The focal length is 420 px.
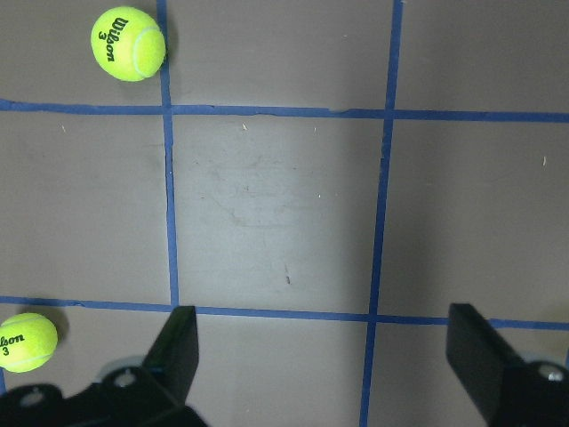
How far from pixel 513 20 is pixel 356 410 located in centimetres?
47.9

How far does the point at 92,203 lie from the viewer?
0.481m

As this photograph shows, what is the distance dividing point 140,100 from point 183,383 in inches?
15.32

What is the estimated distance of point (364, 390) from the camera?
0.521 meters

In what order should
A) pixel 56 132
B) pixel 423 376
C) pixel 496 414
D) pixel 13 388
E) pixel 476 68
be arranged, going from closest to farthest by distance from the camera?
pixel 496 414 < pixel 476 68 < pixel 56 132 < pixel 423 376 < pixel 13 388

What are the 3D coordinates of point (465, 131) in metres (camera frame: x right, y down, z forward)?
(0.183, -0.085, 0.439)

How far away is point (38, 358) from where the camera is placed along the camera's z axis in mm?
474

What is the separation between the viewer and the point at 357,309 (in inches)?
19.49

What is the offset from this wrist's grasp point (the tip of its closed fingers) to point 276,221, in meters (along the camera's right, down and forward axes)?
(-0.029, -0.028, 0.315)

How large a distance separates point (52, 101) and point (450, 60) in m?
0.426

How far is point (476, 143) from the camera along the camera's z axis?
442 mm

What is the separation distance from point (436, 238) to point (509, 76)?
185mm

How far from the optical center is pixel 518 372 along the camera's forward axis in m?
0.105

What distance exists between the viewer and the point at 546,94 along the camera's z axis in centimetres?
42.7

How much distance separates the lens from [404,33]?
0.420 meters

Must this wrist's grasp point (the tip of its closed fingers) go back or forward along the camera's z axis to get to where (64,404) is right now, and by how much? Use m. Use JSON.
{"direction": "back", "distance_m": 0.062}

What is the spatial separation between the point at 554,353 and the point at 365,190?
303 mm

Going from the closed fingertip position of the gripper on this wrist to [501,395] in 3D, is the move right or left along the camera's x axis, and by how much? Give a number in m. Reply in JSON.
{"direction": "right", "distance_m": 0.031}

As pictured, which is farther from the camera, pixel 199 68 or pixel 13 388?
pixel 13 388

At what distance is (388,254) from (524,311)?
176 millimetres

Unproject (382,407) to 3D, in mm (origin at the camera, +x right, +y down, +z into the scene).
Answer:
(115, 248, 526)

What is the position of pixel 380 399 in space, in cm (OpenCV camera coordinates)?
(11.1, 23.6, 52.3)

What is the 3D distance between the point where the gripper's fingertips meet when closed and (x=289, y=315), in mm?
354

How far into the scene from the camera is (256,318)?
19.90 inches

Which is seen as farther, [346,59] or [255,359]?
[255,359]

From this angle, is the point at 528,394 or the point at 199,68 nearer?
the point at 528,394

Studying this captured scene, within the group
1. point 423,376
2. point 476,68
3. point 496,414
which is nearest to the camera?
point 496,414
